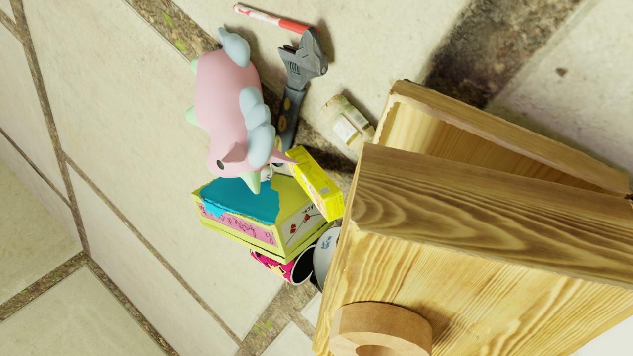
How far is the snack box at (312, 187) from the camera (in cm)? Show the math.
Opposite edges: (291, 148), (342, 216)
Real span across the line of sight ≈ 11.9 cm
Apparent span = √((342 - 291)² + (216 - 148)²) = 85 px
Focal length ≈ 450 px
Depth = focal length × real span / apparent span = 450 × 11.9 / 85 = 63.0 cm
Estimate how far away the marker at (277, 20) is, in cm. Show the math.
Opposite edges: (233, 7), (305, 30)
Real span across the line of sight ≈ 9.5 cm
Apparent span = √((305 - 233)² + (30 - 7)²) = 76 px
Depth = focal length × real span / apparent span = 450 × 9.5 / 76 = 56.2 cm
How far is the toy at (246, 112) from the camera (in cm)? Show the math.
Opposite edges: (203, 53), (259, 192)
Real span across the line of sight ≈ 20.6 cm
Apparent span = √((259 - 203)² + (192 - 53)²) = 150 px
Depth = focal length × real span / apparent span = 450 × 20.6 / 150 = 61.8 cm
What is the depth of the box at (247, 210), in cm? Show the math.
Opposite edges: (201, 223), (333, 223)
Real span across the line of sight ≈ 21.8 cm
Apparent span = 333 - 201 = 132 px
Depth = focal length × real span / apparent span = 450 × 21.8 / 132 = 74.3 cm
